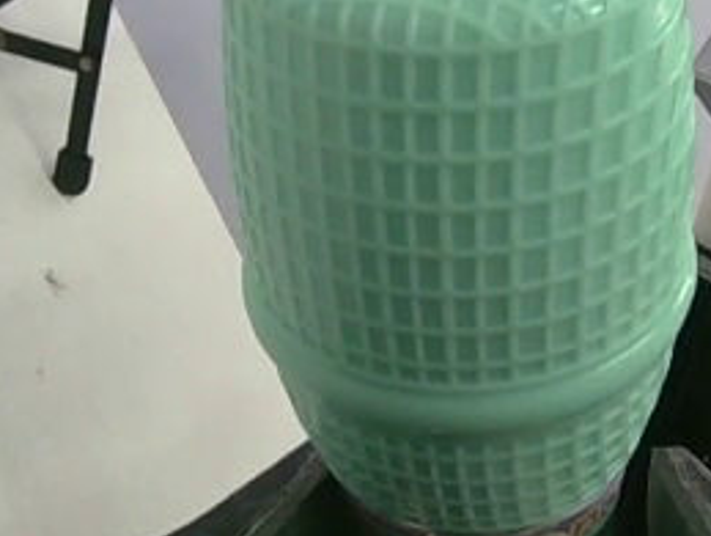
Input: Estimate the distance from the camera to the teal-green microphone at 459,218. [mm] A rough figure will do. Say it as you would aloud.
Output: Eighty-three millimetres.
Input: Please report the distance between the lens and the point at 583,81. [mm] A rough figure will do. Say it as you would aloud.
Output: Seventy-eight millimetres.
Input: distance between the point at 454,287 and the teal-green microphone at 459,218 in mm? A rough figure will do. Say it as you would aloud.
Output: Six millimetres.
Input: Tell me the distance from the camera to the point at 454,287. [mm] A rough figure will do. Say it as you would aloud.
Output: Eighty-six millimetres.
